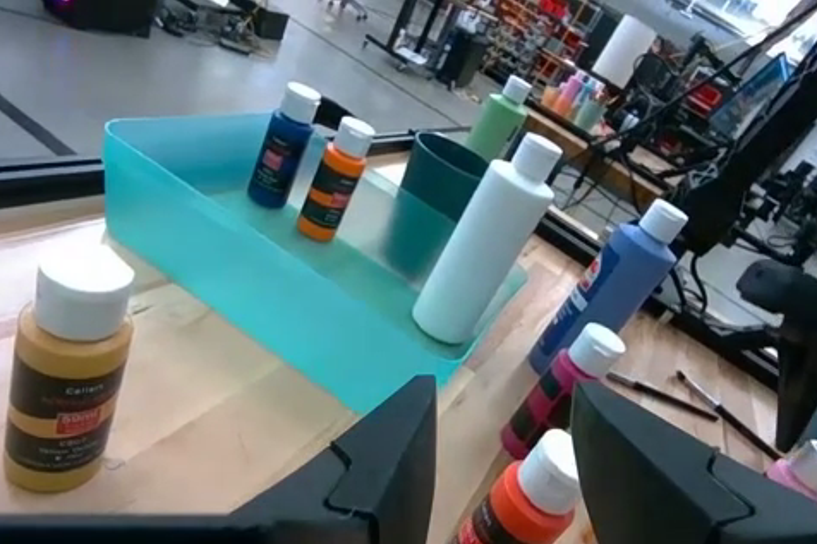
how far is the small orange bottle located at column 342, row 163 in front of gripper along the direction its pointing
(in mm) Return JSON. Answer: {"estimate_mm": 358}
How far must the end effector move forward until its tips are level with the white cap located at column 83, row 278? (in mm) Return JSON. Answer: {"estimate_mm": 78}
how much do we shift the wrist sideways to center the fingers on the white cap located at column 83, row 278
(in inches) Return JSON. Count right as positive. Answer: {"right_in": -5.2}
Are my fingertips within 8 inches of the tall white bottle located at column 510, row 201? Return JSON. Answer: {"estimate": false}
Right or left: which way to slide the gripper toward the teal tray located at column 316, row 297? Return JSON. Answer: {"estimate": "left"}
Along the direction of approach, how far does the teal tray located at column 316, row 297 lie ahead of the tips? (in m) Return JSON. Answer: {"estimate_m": 0.199}
